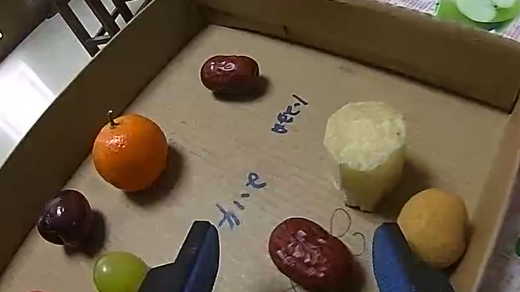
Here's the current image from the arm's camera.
| the dark red date near [312, 257] longest visible dimension | 3.3 centimeters |
| range the tangerine near [130, 151] to the dark red date near [312, 257] | 9.2 centimeters |
